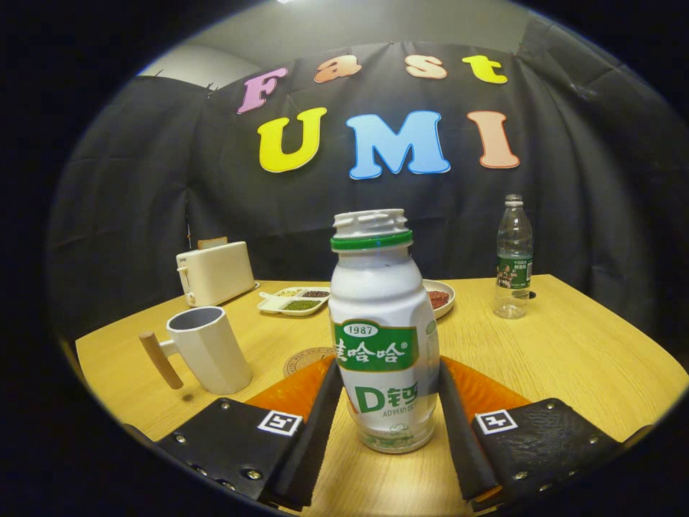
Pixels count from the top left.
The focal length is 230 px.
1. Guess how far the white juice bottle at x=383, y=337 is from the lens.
9.2 centimeters
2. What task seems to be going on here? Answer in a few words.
Gripping a white bottle
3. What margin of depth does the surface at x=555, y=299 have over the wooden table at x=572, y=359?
17.1 centimeters
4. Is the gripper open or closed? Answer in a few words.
Closed around an object
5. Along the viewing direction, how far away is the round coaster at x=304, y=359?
28.5 centimeters
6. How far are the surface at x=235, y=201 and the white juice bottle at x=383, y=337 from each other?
110.4 centimeters
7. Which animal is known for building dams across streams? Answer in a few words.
The beaver
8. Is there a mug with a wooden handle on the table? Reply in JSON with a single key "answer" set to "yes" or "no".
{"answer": "yes"}
